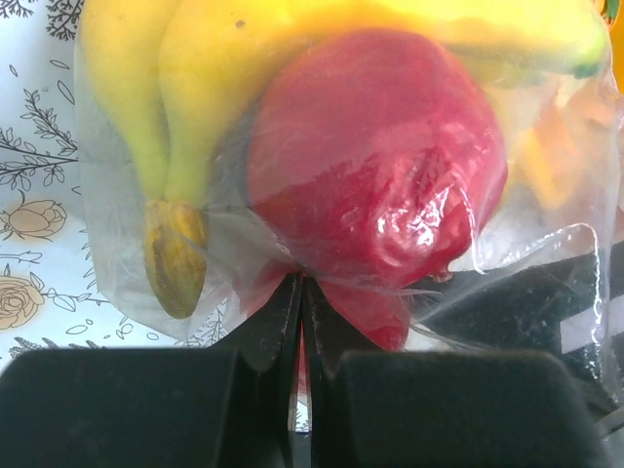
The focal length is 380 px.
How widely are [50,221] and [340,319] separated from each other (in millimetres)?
132

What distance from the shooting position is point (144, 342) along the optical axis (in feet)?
0.687

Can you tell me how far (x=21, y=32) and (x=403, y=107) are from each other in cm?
12.9

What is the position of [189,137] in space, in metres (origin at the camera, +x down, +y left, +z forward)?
(-0.034, 0.039, 0.129)

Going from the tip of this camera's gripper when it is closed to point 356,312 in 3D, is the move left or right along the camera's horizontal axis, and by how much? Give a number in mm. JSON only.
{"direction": "right", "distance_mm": 19}

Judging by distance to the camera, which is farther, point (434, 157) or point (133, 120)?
point (133, 120)

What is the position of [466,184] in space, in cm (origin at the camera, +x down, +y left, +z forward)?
(-1.5, -4.7, 11.0)

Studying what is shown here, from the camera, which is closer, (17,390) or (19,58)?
(17,390)

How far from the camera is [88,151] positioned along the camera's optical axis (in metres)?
0.150

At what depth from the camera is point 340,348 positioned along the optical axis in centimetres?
7.8

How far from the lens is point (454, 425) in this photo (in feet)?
0.096

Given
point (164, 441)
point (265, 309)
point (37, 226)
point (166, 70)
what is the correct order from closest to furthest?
point (164, 441), point (265, 309), point (166, 70), point (37, 226)

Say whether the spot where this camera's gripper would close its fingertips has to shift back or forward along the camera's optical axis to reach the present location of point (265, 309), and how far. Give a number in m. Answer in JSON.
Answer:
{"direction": "back", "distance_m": 0.046}

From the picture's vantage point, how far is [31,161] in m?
0.144

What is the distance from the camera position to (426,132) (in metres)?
0.109

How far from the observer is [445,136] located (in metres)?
0.109

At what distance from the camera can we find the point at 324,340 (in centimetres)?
8.2

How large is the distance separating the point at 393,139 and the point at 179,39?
76mm

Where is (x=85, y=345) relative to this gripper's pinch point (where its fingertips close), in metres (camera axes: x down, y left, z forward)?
(0.038, 0.112, 0.047)

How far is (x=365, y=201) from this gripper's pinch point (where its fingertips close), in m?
0.054

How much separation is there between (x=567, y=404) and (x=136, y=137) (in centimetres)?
13.7

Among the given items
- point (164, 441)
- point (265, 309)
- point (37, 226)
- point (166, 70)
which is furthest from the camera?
point (37, 226)

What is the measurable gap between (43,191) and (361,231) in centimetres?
12.8

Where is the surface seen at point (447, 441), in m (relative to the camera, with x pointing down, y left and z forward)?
(0.015, -0.011, 0.029)

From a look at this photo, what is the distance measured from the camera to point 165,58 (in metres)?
0.124
